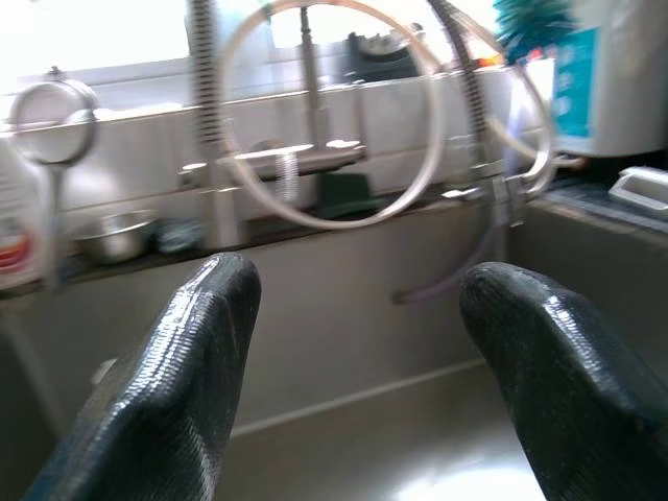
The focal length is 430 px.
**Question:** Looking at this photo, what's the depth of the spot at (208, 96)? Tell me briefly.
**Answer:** About 23.6 centimetres.

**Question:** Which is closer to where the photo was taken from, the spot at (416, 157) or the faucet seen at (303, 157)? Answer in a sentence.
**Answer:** That would be the faucet seen at (303, 157).

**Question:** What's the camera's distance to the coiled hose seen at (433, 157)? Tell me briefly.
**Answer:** 46.3 centimetres, roughly.

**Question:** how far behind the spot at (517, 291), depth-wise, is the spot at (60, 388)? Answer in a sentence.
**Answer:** That's about 33.2 centimetres.

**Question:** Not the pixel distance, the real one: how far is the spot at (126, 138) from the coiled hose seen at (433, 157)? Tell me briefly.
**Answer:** Estimated: 31.6 centimetres.

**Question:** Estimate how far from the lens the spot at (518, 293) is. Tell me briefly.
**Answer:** Roughly 7.8 centimetres.

